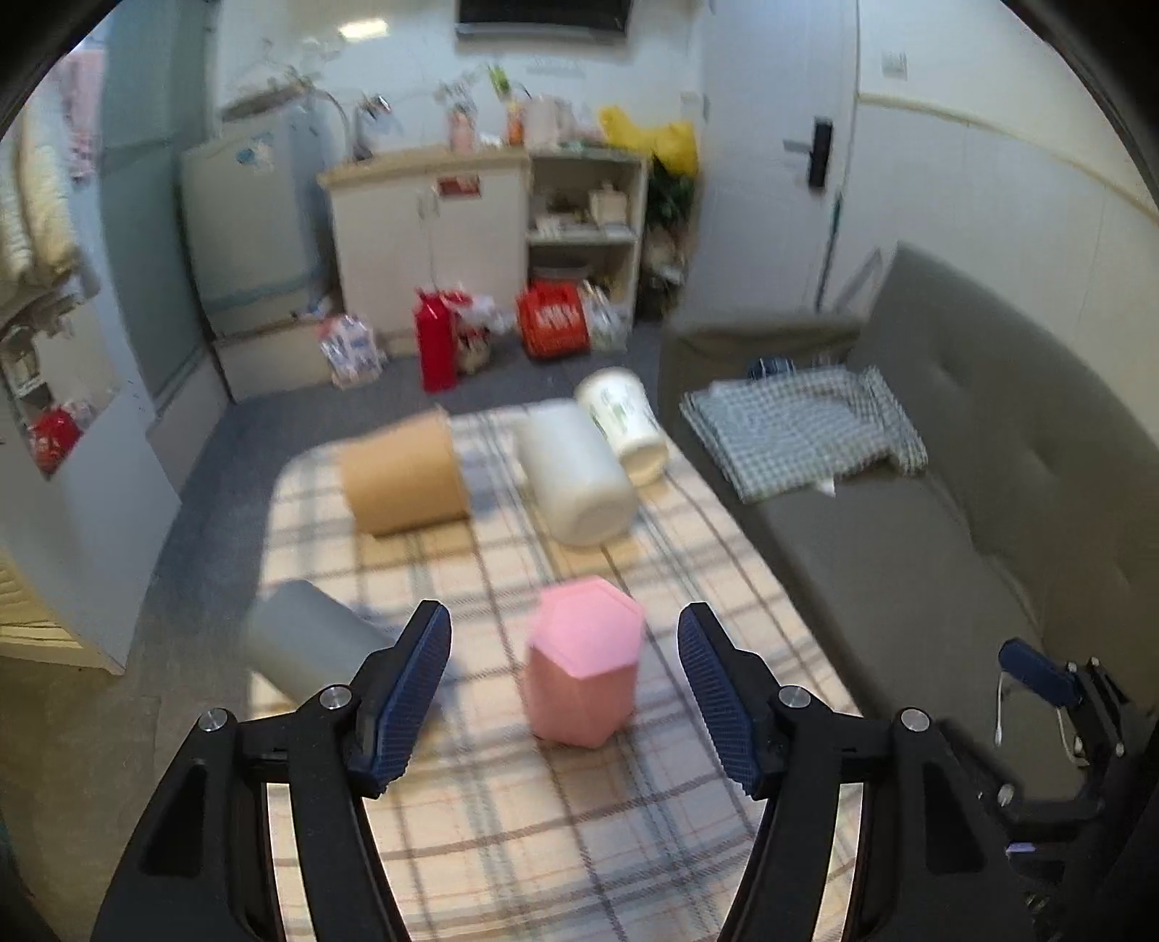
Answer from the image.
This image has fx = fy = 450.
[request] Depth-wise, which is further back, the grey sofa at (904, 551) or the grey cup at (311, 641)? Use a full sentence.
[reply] Comparing the grey sofa with the grey cup at (311, 641), the object at greater depth is the grey sofa.
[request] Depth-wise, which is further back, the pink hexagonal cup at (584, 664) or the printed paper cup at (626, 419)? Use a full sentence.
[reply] Comparing the pink hexagonal cup at (584, 664) with the printed paper cup at (626, 419), the object at greater depth is the printed paper cup.
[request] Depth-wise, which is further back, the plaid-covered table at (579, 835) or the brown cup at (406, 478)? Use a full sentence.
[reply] Comparing the plaid-covered table with the brown cup at (406, 478), the object at greater depth is the brown cup.
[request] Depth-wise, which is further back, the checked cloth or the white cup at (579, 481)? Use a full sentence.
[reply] Comparing the checked cloth with the white cup at (579, 481), the object at greater depth is the checked cloth.
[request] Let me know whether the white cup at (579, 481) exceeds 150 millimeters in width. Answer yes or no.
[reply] no
